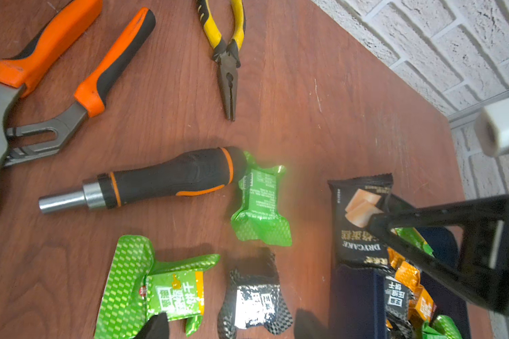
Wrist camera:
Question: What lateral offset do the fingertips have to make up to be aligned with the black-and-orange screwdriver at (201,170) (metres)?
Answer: 0.025 m to the left

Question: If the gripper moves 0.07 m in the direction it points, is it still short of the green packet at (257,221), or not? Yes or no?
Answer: Yes

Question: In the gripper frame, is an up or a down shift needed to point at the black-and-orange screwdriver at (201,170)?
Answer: Up

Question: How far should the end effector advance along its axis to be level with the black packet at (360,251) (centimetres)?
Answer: 9.4 cm

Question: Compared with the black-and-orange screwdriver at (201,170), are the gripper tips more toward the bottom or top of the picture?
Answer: Bottom

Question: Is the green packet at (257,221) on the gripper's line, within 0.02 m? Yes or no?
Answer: No

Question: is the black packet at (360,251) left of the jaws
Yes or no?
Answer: No

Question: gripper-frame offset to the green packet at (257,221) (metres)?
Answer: 0.022 m to the right / 0.032 m down / 0.116 m forward

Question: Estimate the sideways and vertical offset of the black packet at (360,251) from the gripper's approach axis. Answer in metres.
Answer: 0.113 m to the right / 0.047 m down

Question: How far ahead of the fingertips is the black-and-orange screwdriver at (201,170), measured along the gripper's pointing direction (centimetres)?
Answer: 10.5 cm

